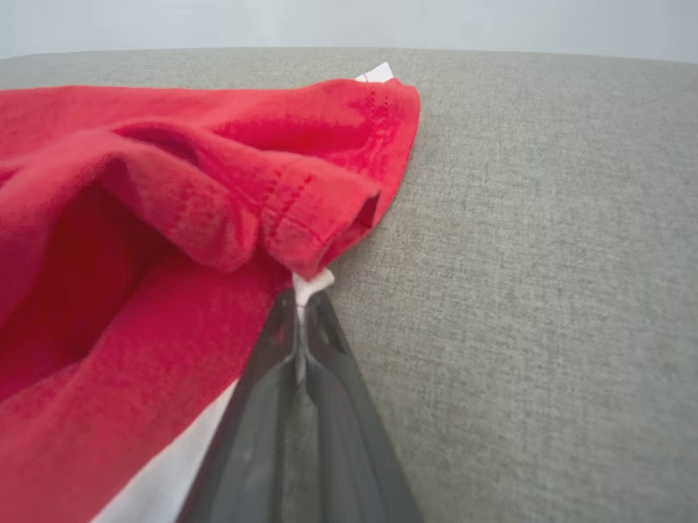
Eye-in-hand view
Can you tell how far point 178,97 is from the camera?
about 5.7 inches
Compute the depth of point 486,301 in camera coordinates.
about 4.0 inches
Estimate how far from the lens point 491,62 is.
about 8.1 inches
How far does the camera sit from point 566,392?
about 3.3 inches
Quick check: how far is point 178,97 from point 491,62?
about 6.5 inches
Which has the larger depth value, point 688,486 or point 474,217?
point 474,217
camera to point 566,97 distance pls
about 6.7 inches
